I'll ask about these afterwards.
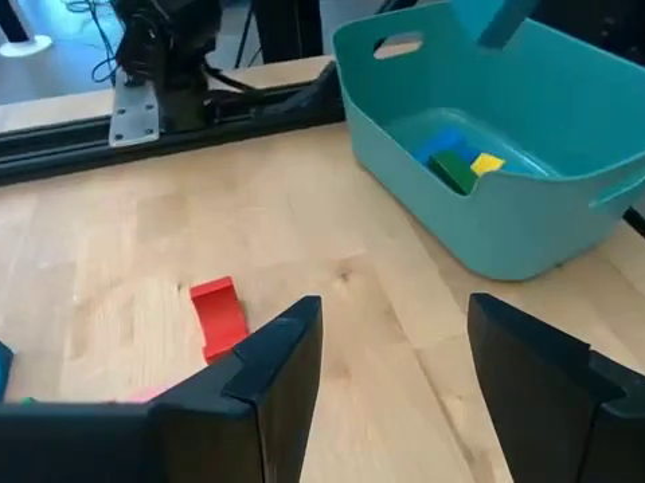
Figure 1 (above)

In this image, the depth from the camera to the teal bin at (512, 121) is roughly 45 cm.
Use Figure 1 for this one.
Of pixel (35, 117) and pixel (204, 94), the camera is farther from pixel (35, 117).
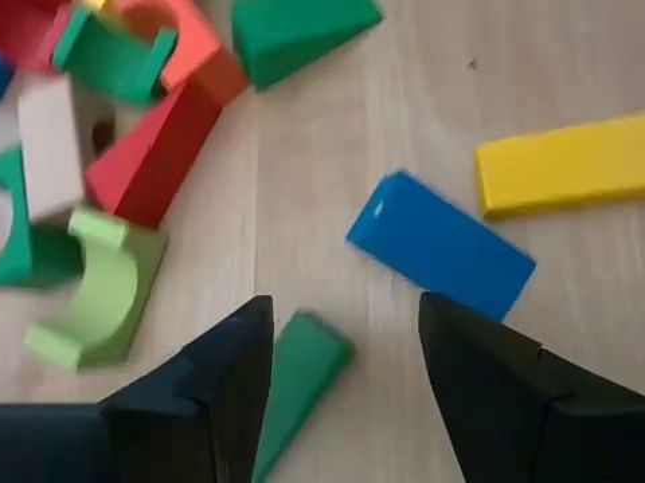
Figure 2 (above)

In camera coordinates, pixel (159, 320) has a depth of 19 cm.
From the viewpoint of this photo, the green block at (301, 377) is 15 cm away.
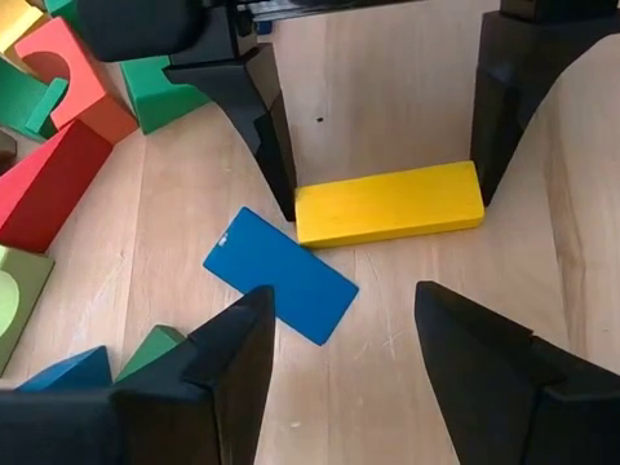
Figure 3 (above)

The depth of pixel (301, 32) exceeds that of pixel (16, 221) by 3 cm.
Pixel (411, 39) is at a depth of 21 cm.
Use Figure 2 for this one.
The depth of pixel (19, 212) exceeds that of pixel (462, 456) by 10 cm.
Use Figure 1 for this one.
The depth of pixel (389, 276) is 35 cm.
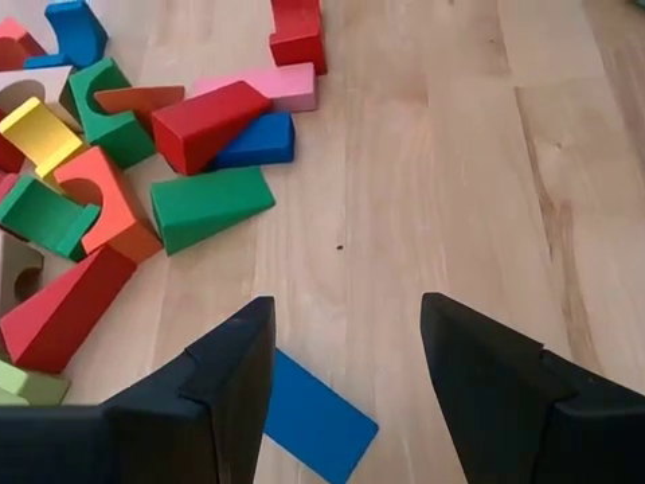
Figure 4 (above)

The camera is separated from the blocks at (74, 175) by 22 cm.
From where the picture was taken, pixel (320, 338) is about 20 cm away.
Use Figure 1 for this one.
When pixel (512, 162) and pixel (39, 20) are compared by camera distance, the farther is pixel (39, 20).
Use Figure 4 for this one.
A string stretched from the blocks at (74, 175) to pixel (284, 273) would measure 12 cm.
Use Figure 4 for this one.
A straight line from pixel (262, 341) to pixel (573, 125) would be 21 cm long.
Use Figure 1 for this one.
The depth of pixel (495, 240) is 30 cm.
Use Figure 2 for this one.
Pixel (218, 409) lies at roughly 6 cm from the camera.
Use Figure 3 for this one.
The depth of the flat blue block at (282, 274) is 17 cm.
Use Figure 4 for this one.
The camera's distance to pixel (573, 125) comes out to 23 cm.
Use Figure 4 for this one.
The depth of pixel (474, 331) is 8 cm.
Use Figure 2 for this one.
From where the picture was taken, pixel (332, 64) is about 19 cm away.
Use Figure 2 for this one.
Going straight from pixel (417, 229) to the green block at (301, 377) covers 7 cm.
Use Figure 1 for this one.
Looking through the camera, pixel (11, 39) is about 301 cm away.
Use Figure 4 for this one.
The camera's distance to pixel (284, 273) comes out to 22 cm.
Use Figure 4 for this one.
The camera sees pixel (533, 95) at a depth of 24 cm.
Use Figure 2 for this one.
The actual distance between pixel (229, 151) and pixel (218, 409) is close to 15 cm.
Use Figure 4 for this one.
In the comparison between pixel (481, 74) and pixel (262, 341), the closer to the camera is pixel (262, 341).
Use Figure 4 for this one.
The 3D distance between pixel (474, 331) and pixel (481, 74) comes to 21 cm.
